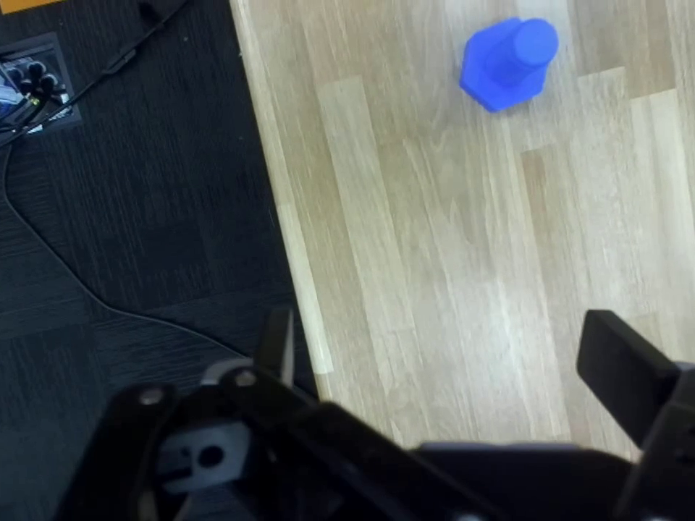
the point at x=546, y=338 depth estimate	31.6 cm.
Euclidean the point at x=546, y=338–the blue screw at x=506, y=66	15.6 cm.
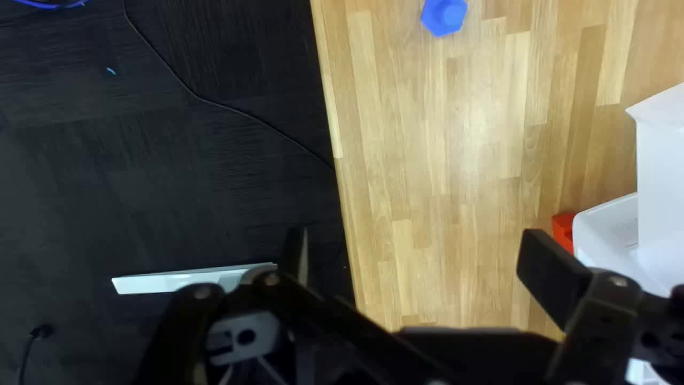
the point at x=343, y=294 depth estimate	162.8 cm.
Euclidean the point at x=648, y=135–the bench at x=427, y=160	22.9 cm.
